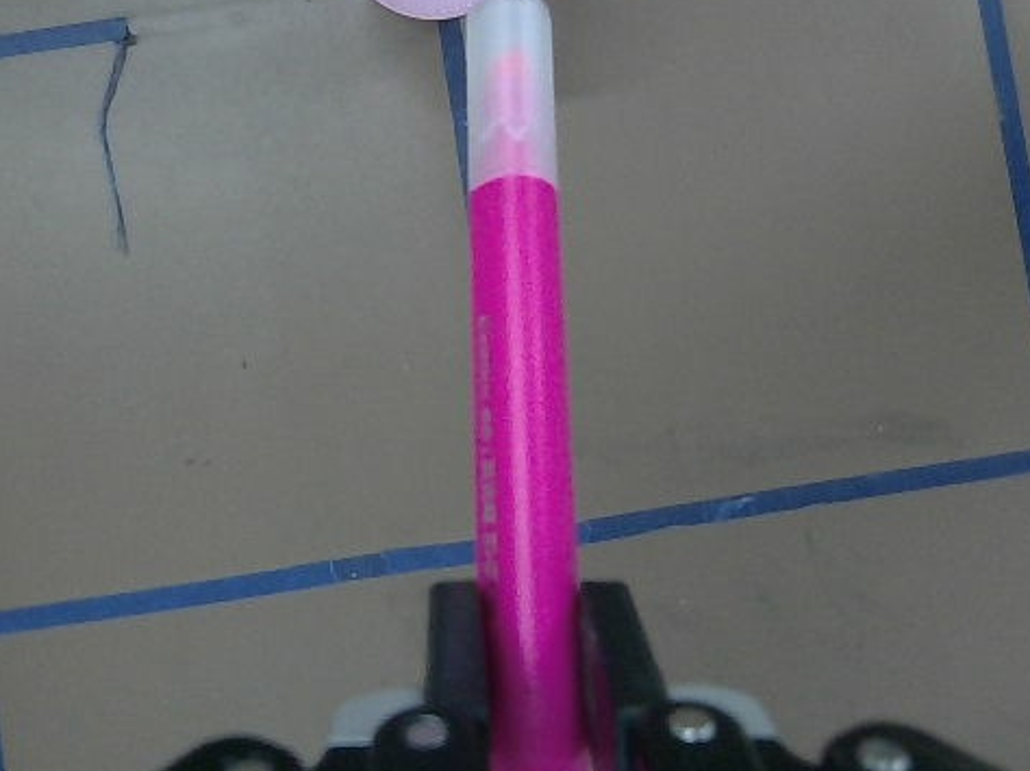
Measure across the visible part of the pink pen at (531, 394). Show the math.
Real size ~ 1.5 cm
Edge pixels: (474, 397), (568, 393)
Size in pixels = sqrt((568 - 474)**2 + (397 - 393)**2) = 94 px
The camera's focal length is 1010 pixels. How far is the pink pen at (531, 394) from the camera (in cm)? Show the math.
Distance = focal length * real size / size in pixels = 1010 * 1.5 / 94 = 16.1 cm
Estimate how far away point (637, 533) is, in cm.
43.7
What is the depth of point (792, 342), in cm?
44.1
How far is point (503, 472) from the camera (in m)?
0.154
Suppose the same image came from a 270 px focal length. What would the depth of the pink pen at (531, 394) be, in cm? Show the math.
Distance = focal length * real size / size in pixels = 270 * 1.5 / 94 = 4.3 cm
